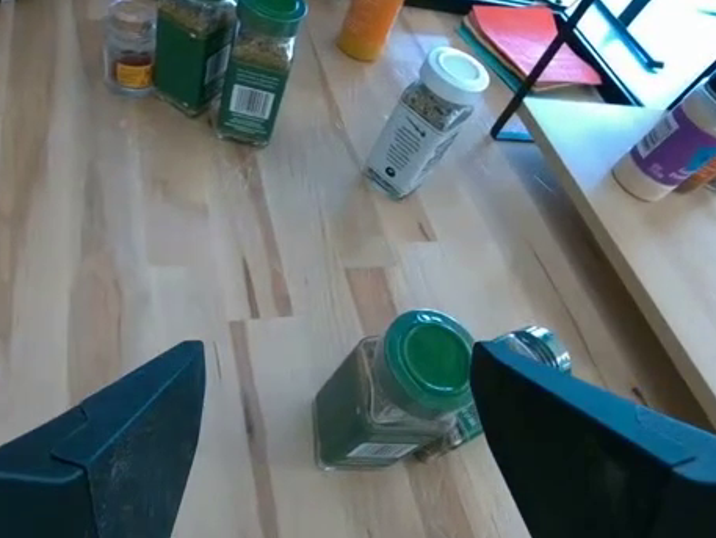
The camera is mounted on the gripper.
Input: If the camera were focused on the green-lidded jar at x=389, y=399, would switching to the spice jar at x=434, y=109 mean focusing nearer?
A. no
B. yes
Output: A
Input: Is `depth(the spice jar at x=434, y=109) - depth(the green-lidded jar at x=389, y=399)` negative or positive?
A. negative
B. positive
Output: B
